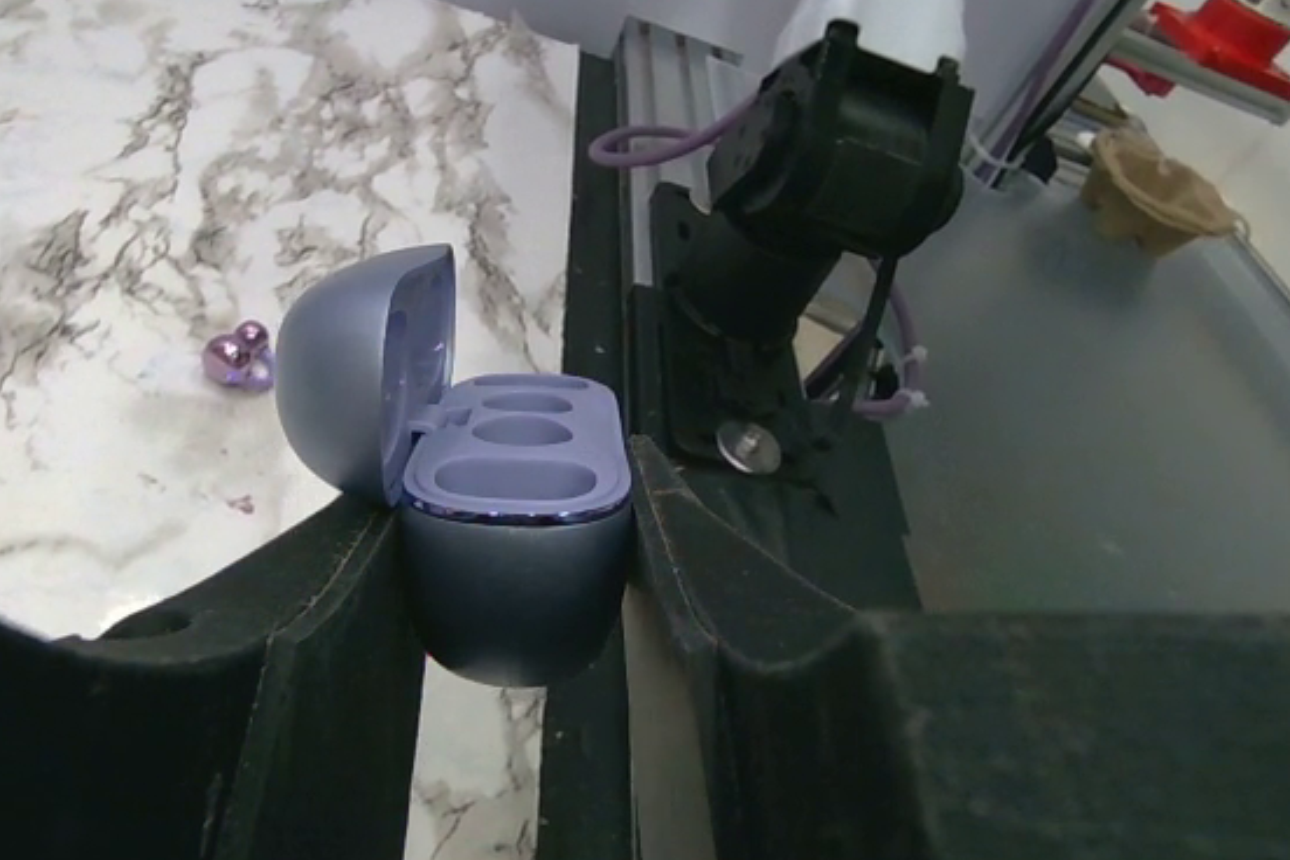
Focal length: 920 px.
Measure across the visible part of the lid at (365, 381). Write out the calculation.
Physical span ≈ 2.8 cm
Edge pixels: (365, 260), (365, 494)
Apparent span = 494 - 260 = 234 px
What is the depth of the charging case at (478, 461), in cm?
10.7
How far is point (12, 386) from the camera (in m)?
0.303
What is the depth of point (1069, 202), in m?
0.714
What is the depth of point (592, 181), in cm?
51.5
